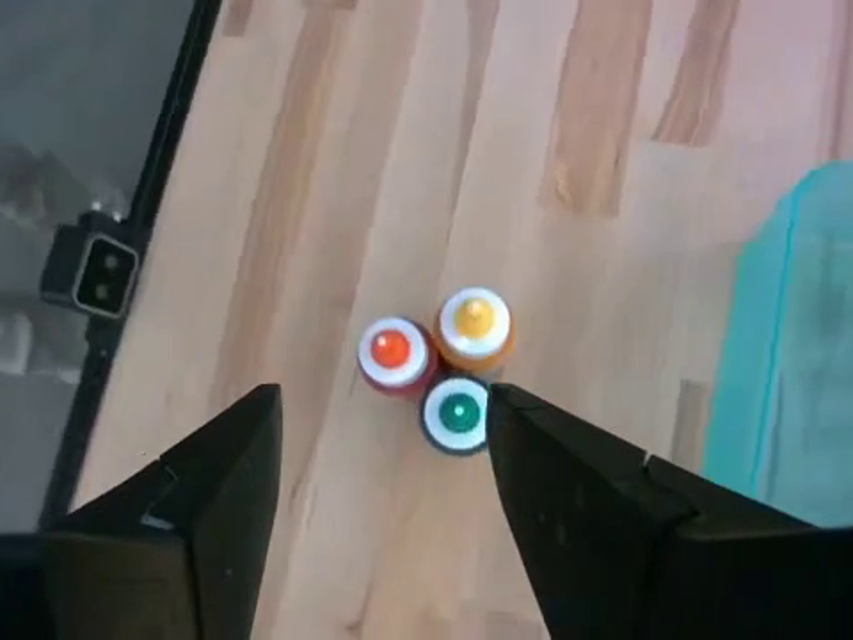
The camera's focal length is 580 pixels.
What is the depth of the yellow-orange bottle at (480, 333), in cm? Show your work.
Actual span ~ 3.1 cm
Edge pixels: (440, 313), (510, 348)
Span in the image = sqrt((510 - 440)**2 + (348 - 313)**2) = 78 px
Depth = focal length * actual span / span in the image = 580 * 3.1 / 78 = 23.1 cm
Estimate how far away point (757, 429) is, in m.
0.284
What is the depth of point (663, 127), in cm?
32.0
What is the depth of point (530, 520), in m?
0.090
